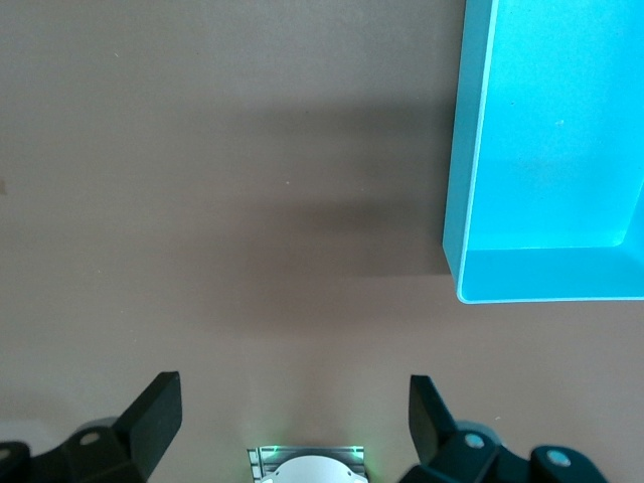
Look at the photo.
**Question:** What's the z-distance of the spot at (182, 101) from the camera?
(A) 26.3cm
(B) 41.1cm
(C) 16.9cm
(D) 10.8cm
**Answer:** B

**Question:** please estimate depth for the spot at (229, 353)
(A) 177.5cm
(B) 56.2cm
(C) 315.3cm
(D) 99.9cm
**Answer:** B

**Question:** I'd like the distance from the camera to the spot at (529, 310).
(A) 32.4cm
(B) 51.8cm
**Answer:** B

**Question:** Camera distance of the spot at (86, 353)?
(A) 98.9cm
(B) 57.0cm
**Answer:** B

